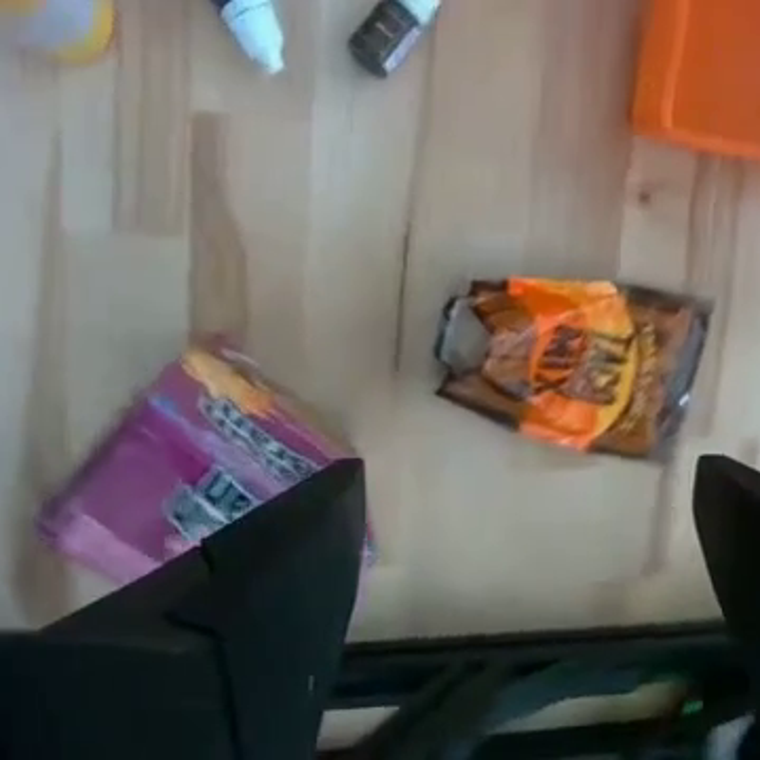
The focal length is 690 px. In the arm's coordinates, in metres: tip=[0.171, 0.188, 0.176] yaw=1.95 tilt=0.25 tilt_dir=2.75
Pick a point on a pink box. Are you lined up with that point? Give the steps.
Pink box: at (191, 465)
Spot straight below the gripper: (429, 341)
Error right in the picture ~ -0.068 m
Error up in the picture ~ -0.011 m
Picture right, in the arm's axes = (cos(yaw), sin(yaw)) = (cos(1.95), sin(1.95)) = (-0.370, 0.929)
Picture up, in the arm's axes = (-sin(yaw), cos(yaw)) = (-0.929, -0.370)
Move = error right * picture right + error up * picture up = -0.068 * (-0.370, 0.929) + (-0.011) * (-0.929, -0.370) = (0.035, -0.059) m
New position = tip + move = (0.171, 0.188) + (0.035, -0.059) = (0.206, 0.129) m
Length of the move = sqrt(0.035**2 + (-0.059)**2) = 0.069 m
Lined up (within 0.02 m)? 0.069 >= 0.02, so no
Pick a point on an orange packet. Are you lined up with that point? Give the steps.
Orange packet: at (573, 364)
Spot straight below the gripper: (429, 341)
Error right in the picture ~ 0.062 m
Error up in the picture ~ -0.011 m
Picture right, in the arm's axes = (cos(yaw), sin(yaw)) = (cos(1.95), sin(1.95)) = (-0.370, 0.929)
Picture up, in the arm's axes = (-sin(yaw), cos(yaw)) = (-0.929, -0.370)
Move = error right * picture right + error up * picture up = 0.062 * (-0.370, 0.929) + (-0.011) * (-0.929, -0.370) = (-0.013, 0.062) m
New position = tip + move = (0.171, 0.188) + (-0.013, 0.062) = (0.158, 0.250) m
Length of the move = sqrt((-0.013)**2 + 0.062**2) = 0.063 m
Lined up (within 0.02 m)? 0.063 >= 0.02, so no
